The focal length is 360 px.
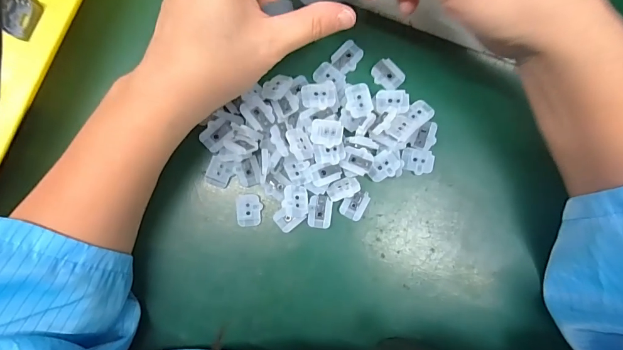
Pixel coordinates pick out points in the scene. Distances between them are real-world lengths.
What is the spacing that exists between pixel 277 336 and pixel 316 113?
15.0 cm

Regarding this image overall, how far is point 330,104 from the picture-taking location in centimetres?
23.2

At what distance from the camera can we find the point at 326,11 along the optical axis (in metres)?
0.195

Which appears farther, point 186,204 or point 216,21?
point 186,204

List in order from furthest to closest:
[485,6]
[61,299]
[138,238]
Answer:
[138,238] > [61,299] > [485,6]

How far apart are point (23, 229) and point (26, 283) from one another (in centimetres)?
2.6

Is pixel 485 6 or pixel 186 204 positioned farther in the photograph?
pixel 186 204

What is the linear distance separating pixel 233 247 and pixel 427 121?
15.7cm

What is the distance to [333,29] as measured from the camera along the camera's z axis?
20.1cm

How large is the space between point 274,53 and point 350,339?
0.615 feet

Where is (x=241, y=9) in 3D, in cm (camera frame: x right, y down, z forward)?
(-3.4, -8.1, 17.6)

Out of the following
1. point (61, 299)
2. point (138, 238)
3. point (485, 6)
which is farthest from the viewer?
point (138, 238)

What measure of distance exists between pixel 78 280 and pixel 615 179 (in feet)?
0.928

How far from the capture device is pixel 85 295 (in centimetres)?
19.1

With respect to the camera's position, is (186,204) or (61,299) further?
(186,204)

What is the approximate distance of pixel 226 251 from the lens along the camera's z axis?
24.4 cm

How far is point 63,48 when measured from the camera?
0.249 meters

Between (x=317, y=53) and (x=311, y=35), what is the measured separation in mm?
53

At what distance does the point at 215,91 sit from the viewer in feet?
0.630

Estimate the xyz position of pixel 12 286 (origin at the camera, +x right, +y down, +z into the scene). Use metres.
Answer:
(-0.144, 0.054, 0.172)

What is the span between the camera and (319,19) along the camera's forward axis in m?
0.195

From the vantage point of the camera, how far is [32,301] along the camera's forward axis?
0.588 ft

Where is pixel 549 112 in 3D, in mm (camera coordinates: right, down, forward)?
(129, -34, 195)
